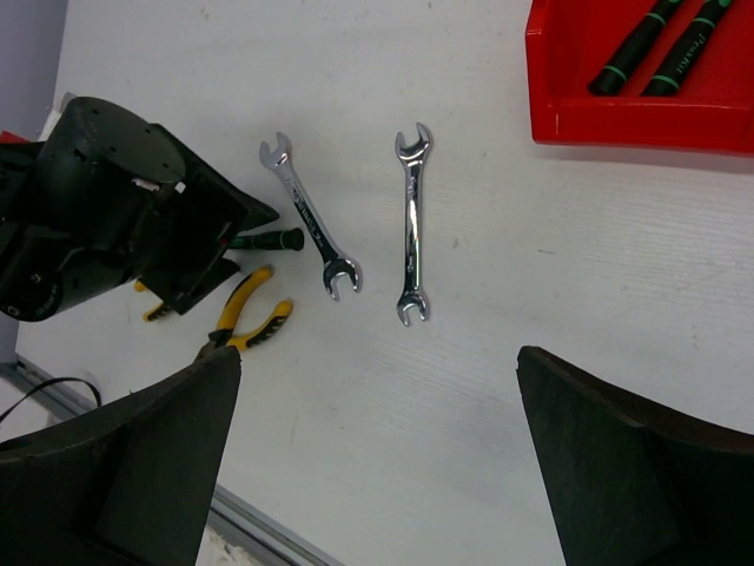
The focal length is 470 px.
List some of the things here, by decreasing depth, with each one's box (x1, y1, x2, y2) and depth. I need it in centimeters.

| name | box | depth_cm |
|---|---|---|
| yellow handled pliers | [197, 266, 293, 360] | 42.9 |
| silver wrench | [259, 132, 363, 301] | 37.7 |
| silver wrench | [395, 123, 432, 327] | 34.9 |
| red plastic tray | [527, 0, 754, 154] | 26.4 |
| black green screwdriver | [589, 0, 683, 97] | 26.2 |
| black green screwdriver | [642, 0, 733, 97] | 25.2 |

